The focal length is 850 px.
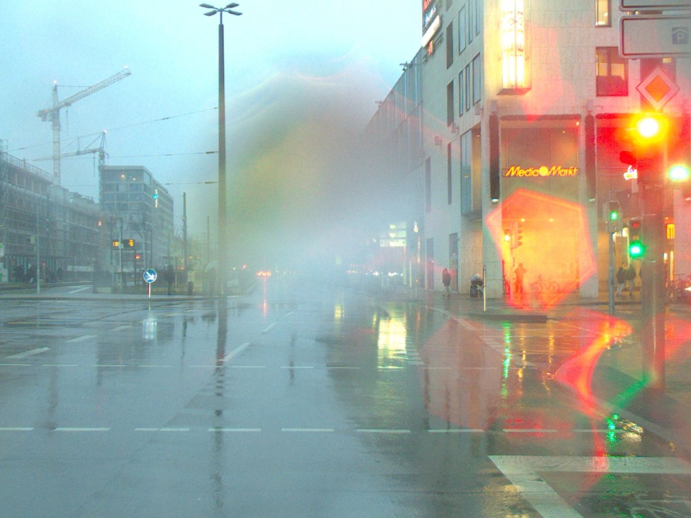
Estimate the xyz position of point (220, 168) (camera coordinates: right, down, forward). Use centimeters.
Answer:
(-669, -464, 4548)

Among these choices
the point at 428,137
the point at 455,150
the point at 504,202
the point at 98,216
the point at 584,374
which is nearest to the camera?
the point at 584,374

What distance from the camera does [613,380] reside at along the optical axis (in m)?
11.4

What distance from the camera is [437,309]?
186 ft

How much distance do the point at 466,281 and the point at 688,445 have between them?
4397cm

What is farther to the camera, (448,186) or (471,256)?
(448,186)

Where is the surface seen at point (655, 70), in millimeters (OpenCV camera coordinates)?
(3858, -2242, 10719)

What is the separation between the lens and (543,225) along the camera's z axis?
51669 millimetres

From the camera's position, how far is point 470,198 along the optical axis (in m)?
56.4

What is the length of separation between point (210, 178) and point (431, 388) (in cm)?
2376

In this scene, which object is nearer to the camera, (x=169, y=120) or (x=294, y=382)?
(x=294, y=382)

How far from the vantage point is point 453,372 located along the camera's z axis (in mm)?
52489

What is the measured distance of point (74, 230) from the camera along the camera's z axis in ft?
125

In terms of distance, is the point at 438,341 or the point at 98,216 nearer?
the point at 98,216

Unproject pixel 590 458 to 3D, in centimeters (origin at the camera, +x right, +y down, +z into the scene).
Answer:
(199, 155, 695)

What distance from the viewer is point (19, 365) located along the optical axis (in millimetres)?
12500

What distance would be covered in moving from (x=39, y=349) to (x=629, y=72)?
10364 millimetres

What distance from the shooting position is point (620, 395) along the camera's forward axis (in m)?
10.3

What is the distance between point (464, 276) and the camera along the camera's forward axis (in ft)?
168

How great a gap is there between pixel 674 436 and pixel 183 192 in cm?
3329

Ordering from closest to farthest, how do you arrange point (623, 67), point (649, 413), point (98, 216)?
point (649, 413) → point (623, 67) → point (98, 216)

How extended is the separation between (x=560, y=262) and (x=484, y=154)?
9.74 meters

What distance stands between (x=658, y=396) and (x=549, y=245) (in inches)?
1669
